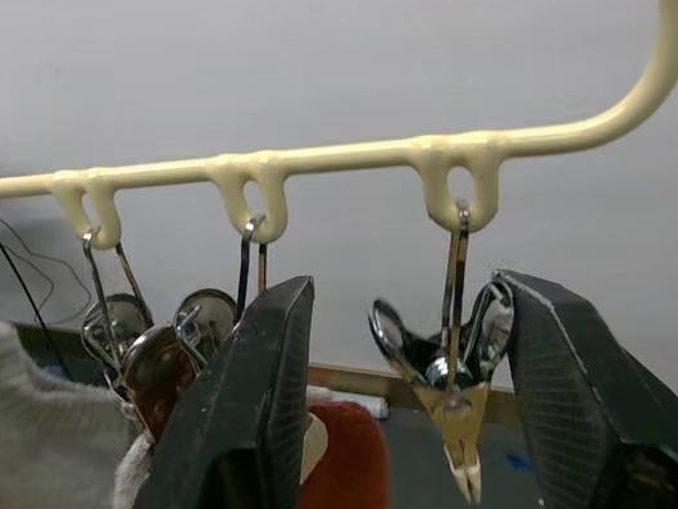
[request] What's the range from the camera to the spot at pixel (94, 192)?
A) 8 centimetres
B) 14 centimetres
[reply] B
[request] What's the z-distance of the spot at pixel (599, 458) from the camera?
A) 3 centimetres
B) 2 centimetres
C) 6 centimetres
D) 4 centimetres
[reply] C
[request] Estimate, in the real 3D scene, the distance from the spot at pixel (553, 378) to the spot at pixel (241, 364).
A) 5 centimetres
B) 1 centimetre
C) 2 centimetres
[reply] A
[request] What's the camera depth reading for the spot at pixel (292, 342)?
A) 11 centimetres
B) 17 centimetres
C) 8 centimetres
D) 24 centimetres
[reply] C
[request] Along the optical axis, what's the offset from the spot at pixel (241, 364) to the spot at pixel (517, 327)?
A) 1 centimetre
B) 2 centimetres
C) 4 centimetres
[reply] B
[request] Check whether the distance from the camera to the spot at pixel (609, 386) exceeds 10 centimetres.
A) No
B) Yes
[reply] A
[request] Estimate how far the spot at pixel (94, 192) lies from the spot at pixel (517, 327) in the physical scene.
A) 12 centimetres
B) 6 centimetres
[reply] A
